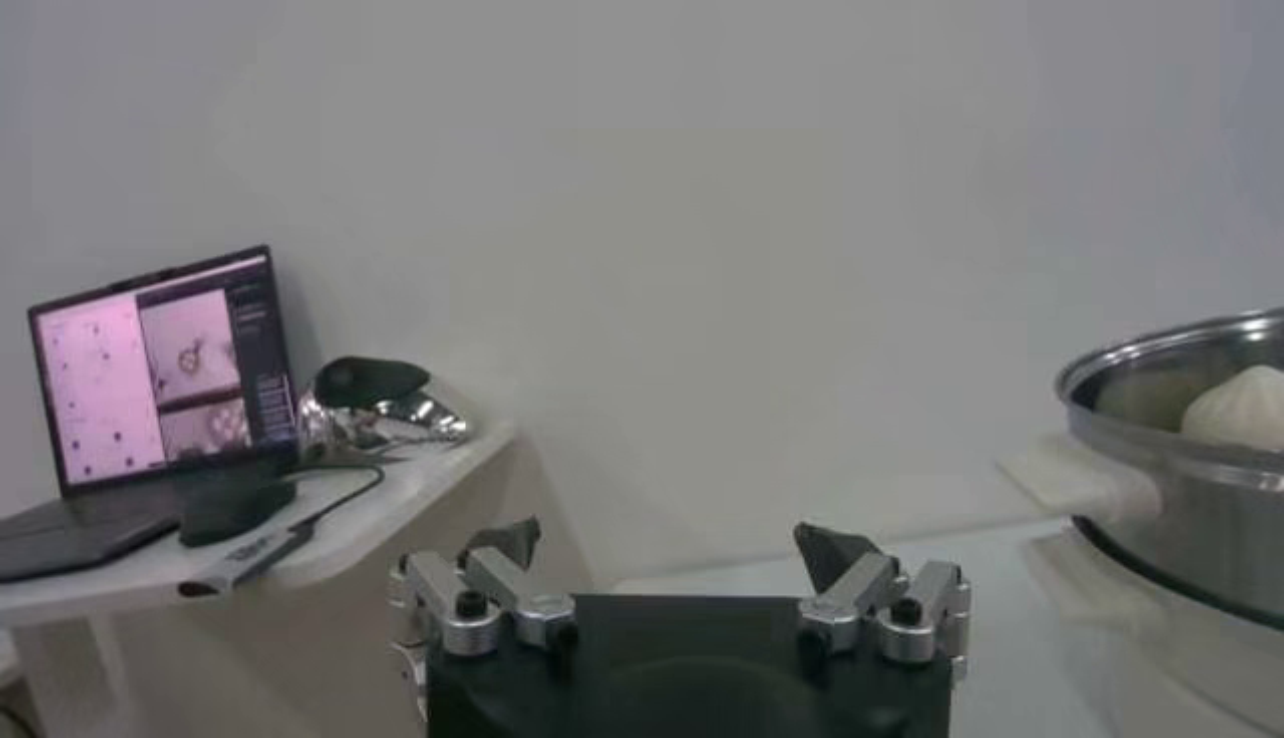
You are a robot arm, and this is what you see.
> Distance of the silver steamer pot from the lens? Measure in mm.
270 mm
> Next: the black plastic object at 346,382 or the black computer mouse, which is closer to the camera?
the black computer mouse
